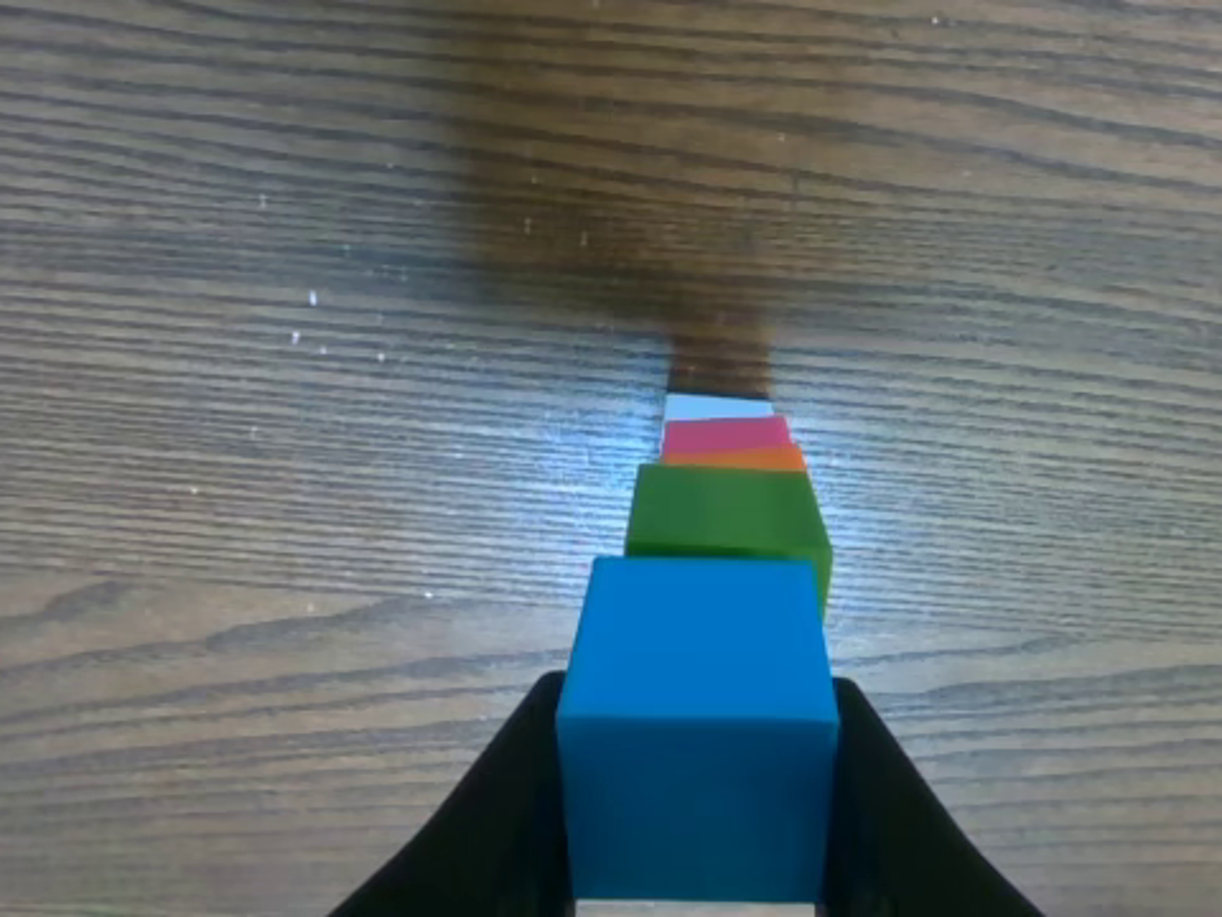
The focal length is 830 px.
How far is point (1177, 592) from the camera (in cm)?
22.0
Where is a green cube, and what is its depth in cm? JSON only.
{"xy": [709, 510], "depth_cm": 11.3}
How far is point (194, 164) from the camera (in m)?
0.184
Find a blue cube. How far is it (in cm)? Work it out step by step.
Position in the image: (698, 701)
Endpoints: (558, 729), (836, 729)
Apparent size = 836 - 558 = 278 px
True size ≈ 2.6 cm
Distance = focal length · true size / apparent size = 830 · 2.6 / 278 = 7.8 cm
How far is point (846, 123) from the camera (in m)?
0.180
